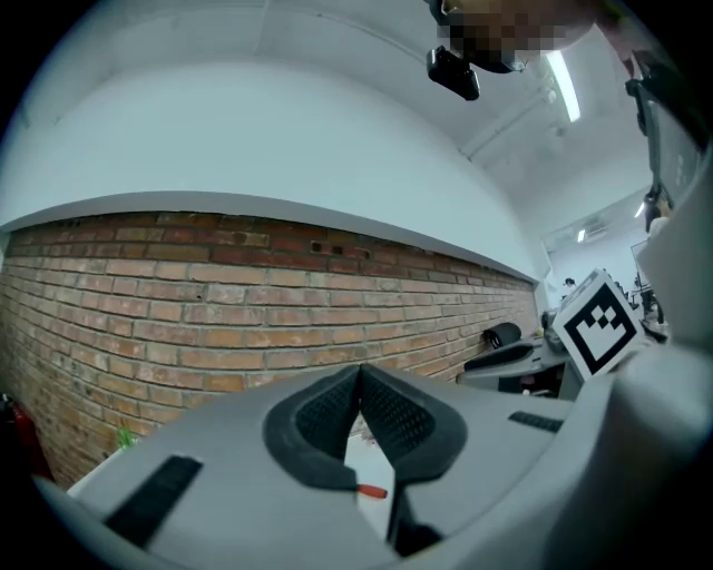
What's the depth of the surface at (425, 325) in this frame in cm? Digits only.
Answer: 65.8
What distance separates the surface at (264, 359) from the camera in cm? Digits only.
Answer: 39.1
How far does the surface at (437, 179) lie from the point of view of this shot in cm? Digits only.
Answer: 80.9
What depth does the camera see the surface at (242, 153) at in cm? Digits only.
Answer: 35.5
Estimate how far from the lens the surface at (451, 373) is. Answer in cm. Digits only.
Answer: 65.9
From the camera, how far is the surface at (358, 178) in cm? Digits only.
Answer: 51.8
